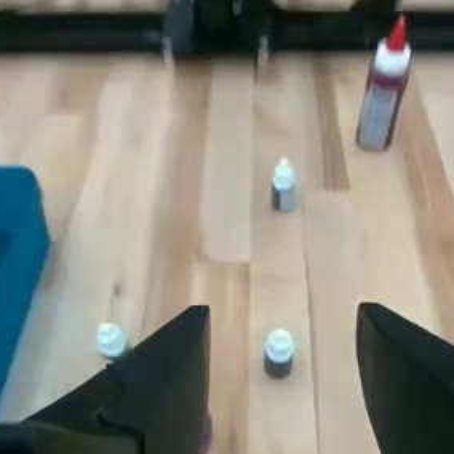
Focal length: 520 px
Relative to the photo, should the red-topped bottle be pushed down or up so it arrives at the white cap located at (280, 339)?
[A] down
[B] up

[A] down

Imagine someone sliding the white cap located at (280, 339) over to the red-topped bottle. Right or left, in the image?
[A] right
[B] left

[A] right

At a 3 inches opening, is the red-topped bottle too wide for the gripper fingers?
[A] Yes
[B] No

[B] No

